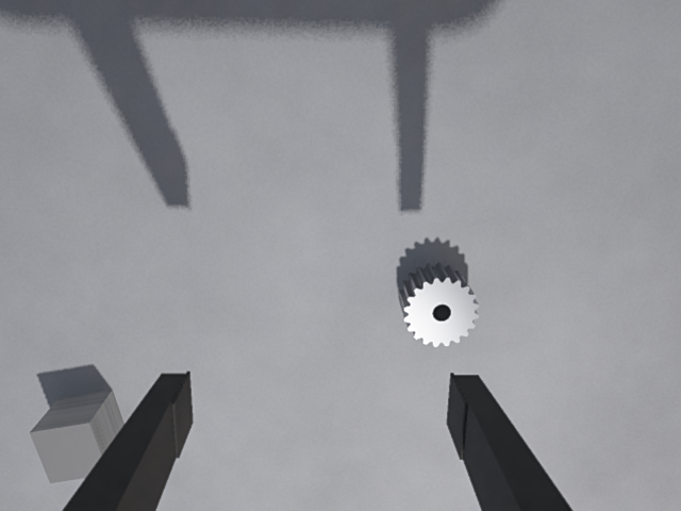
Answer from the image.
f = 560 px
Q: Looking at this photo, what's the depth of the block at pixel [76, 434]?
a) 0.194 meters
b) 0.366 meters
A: a
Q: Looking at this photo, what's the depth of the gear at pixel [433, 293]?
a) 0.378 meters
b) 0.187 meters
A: b
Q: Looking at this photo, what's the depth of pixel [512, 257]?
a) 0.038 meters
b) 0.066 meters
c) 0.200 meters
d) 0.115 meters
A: c
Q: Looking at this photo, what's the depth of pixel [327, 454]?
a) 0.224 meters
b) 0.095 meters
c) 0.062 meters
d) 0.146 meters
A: a
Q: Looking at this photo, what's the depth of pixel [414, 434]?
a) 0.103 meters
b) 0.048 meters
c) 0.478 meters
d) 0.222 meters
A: d
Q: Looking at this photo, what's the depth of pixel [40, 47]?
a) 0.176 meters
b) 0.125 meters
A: a
